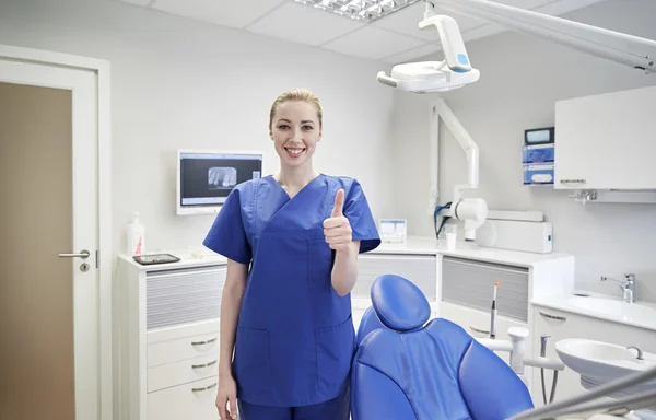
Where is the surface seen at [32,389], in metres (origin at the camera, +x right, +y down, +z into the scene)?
(-1.48, 0.90, 2.35)

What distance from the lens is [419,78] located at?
131cm

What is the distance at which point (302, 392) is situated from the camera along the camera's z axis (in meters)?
1.25

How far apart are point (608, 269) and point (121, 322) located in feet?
8.59

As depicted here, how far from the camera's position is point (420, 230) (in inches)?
143

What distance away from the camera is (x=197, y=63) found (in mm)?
2809

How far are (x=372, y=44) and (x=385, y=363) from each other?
2.52 meters

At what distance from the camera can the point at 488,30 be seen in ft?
9.77

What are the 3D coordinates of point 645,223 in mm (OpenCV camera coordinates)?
(1603, 69, 2371)

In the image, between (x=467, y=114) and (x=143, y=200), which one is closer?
(x=143, y=200)

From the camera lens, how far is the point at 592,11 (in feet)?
8.38

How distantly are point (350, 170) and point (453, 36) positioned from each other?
8.09ft

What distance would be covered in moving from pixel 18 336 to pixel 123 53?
1.55 meters

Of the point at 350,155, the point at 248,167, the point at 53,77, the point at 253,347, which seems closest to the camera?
the point at 253,347

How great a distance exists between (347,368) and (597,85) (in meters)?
2.17

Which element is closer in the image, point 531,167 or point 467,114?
point 531,167

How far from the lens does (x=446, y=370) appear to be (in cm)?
136

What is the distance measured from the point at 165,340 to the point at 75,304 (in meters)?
0.56

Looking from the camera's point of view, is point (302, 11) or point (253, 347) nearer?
point (253, 347)

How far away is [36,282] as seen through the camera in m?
2.35

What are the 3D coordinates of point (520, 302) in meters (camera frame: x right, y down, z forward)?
(1.00, 0.48, 2.43)

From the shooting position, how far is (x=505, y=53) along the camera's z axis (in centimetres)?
300

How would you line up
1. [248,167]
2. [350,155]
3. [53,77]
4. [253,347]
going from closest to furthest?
[253,347] < [53,77] < [248,167] < [350,155]
